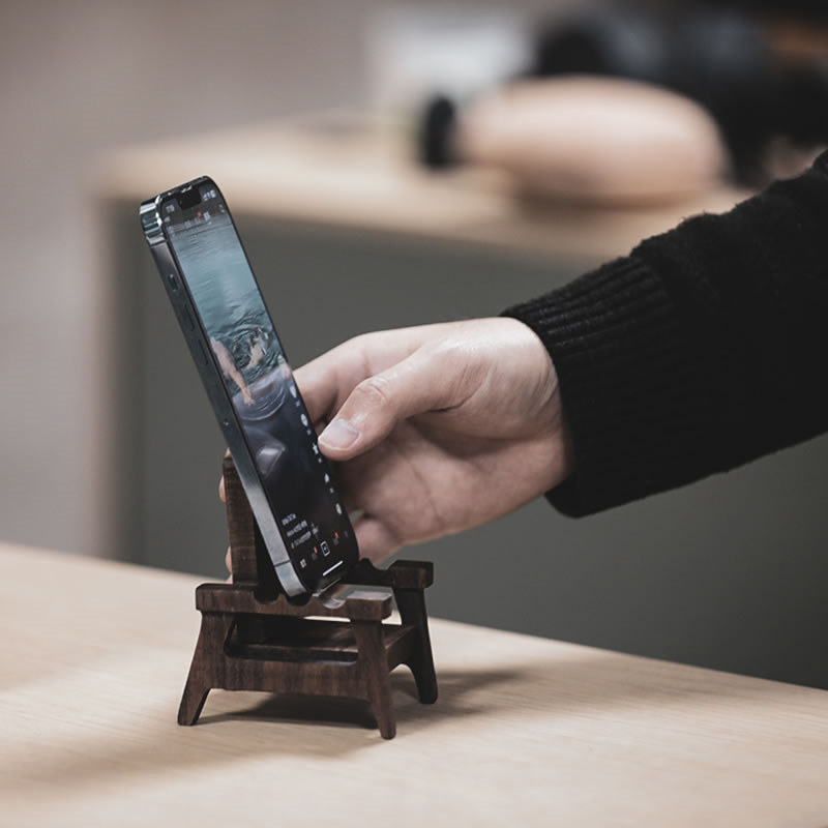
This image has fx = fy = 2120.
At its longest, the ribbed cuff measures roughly 9cm.
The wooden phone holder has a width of 8cm.
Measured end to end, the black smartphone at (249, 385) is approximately 14cm.
